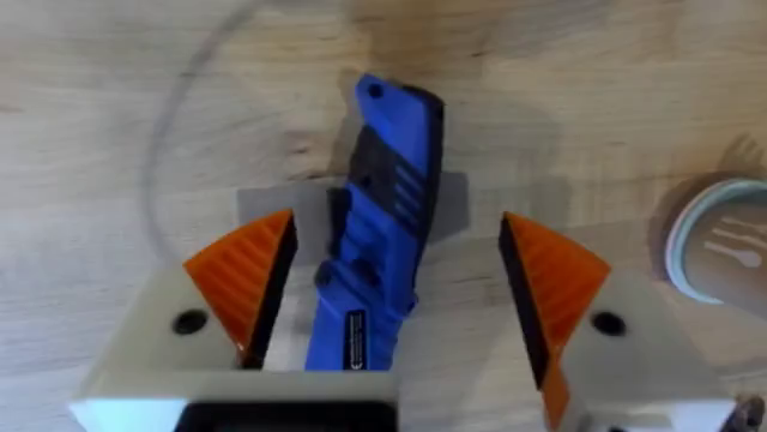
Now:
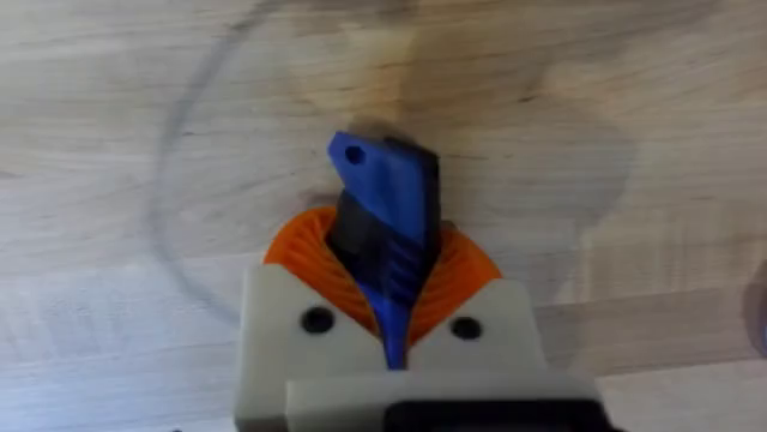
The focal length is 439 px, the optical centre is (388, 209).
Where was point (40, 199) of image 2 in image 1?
[37, 133]
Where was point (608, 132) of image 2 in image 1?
[543, 85]
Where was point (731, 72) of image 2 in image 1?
[636, 39]
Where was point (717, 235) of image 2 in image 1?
[627, 175]
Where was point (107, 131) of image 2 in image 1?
[106, 69]
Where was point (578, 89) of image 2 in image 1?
[519, 48]
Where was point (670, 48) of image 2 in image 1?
[590, 17]
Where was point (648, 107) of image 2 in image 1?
[574, 65]
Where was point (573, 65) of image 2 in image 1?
[515, 27]
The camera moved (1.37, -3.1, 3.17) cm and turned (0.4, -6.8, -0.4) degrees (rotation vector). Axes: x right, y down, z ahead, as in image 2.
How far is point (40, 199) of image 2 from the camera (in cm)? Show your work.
Match in image 1: (37, 133)
Lens distortion: small
Corrected for the turn = (37, 133) rotated by (-0.4, 6.8, 0.4) degrees = (116, 140)
Disparity in x = 116 - 40 = 76 px
Pixels from centre = 116 - 388 = -272 px
Depth = (focal length × move right - pixels from centre × move ahead) / disparity = (439 × 1.37 - (-272) × 3.17) / 76 = (601.43 - (-862.24)) / 76 = 1463.67 / 76 = 19.3 cm
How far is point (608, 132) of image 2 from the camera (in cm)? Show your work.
Match in image 1: (543, 85)
Lens distortion: small
Corrected for the turn = (543, 85) rotated by (-0.4, 6.8, 0.4) degrees = (605, 83)
Disparity in y = 83 - 132 = -49 px
Pixels from centre = 83 - 209 = -126 px
Depth = (focal length × move down - pixels from centre × move ahead) / disparity = (439 × (-3.1) - (-126) × 3.17) / (-49) = (-1360.9 - (-399.42)) / (-49) = -961.48 / (-49) = 19.6 cm
